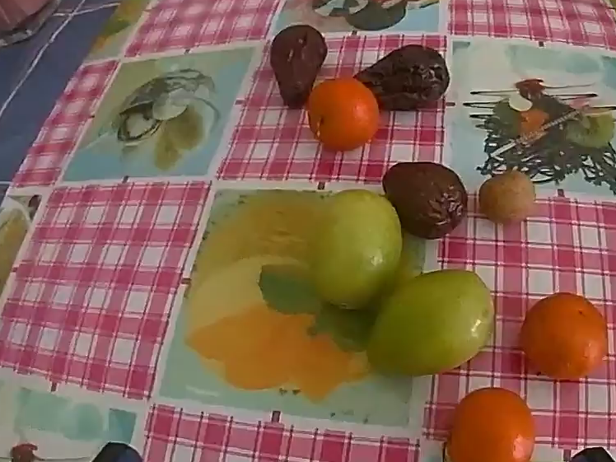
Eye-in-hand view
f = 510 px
Tell me the width of the dark wrinkled fruit at x=426, y=193 in the real world. (in millimeters) Answer: Just about 32 millimeters.
how far away is the orange at x=563, y=334 from the dark wrinkled fruit at x=426, y=193
(in millimeters) Answer: That's roughly 83 millimeters.
Depth estimate for the small brown fruit at x=508, y=193, please. (in millimeters) Answer: The small brown fruit at x=508, y=193 sits about 215 millimeters away.
